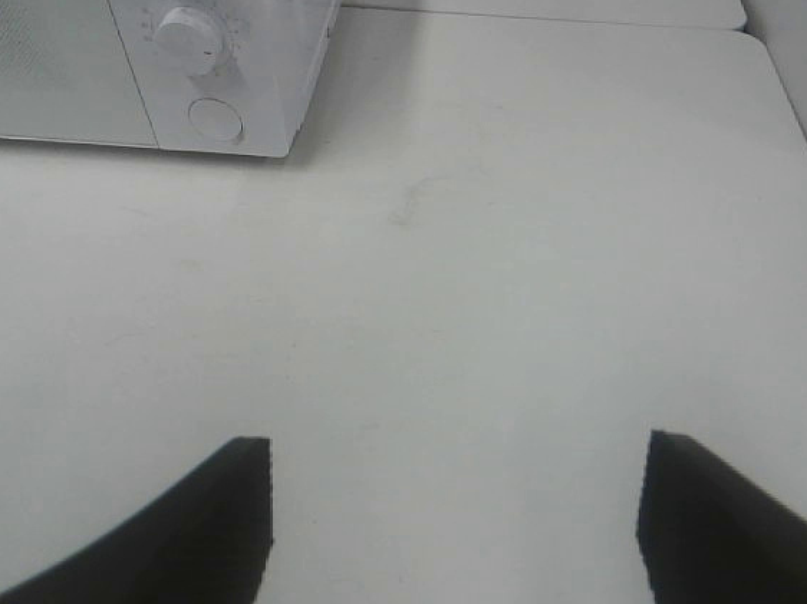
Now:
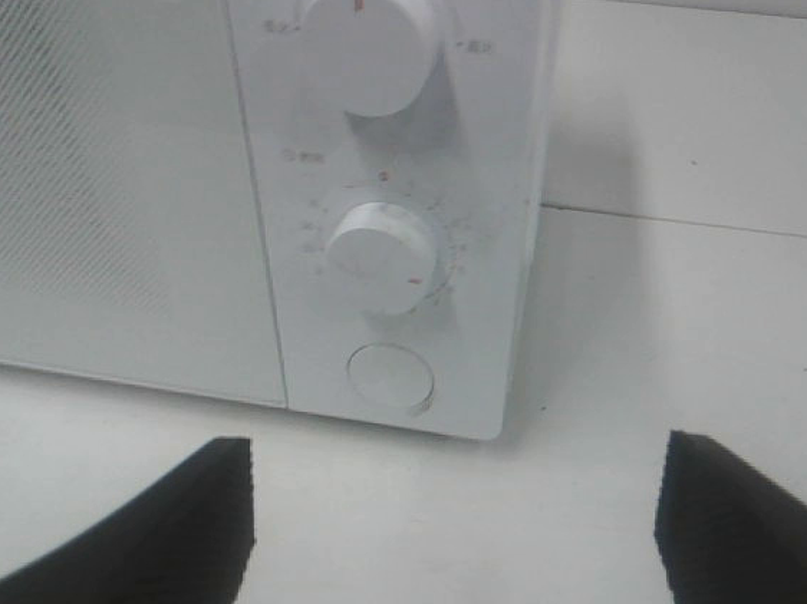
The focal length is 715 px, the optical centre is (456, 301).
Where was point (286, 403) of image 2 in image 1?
[157, 145]
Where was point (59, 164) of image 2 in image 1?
out of view
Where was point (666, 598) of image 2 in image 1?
[381, 228]
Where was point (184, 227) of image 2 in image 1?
[70, 31]
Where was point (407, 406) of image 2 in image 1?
[230, 139]
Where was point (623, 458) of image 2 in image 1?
[373, 166]
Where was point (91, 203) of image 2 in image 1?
[11, 19]
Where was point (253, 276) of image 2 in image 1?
[118, 59]
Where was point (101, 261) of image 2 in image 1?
[23, 57]
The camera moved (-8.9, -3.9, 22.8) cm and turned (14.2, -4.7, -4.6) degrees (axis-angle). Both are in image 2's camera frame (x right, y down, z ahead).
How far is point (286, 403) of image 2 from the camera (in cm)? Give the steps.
In image 1: (157, 145)
Lens distortion: small
Corrected for the turn = (157, 145) rotated by (-14.2, 4.7, 4.6) degrees = (236, 307)
Parallax in y = 307 - 403 = -96 px
Pixels from centre = 307 - 301 = 6 px
Depth = (focal length × move down - pixels from centre × move ahead) / parallax = (715 × (-3.9) - 6 × 22.8) / (-96) = (-2788.5 - 136.8) / (-96) = -2925.3 / (-96) = 30.5 cm
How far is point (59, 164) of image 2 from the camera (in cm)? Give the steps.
In image 1: out of view, so can't triangulate
Estimated depth ≈ 25.9 cm
